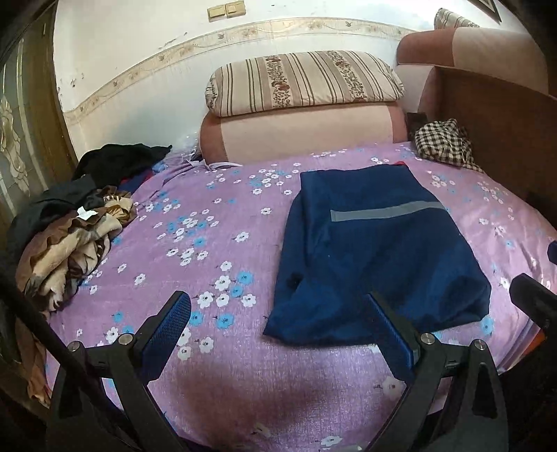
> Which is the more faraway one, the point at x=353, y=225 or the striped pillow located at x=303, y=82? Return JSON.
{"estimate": "striped pillow located at x=303, y=82"}
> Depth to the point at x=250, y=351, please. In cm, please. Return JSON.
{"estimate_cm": 19.4}
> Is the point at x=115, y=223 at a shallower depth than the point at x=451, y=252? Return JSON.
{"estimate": false}
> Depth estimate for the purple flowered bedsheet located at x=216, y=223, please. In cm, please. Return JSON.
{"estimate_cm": 40.1}
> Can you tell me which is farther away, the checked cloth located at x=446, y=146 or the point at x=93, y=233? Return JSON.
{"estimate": "checked cloth located at x=446, y=146"}
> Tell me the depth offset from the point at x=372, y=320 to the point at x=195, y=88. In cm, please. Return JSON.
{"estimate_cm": 65.0}
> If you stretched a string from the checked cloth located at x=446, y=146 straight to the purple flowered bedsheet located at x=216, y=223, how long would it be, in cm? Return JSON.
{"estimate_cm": 65.9}
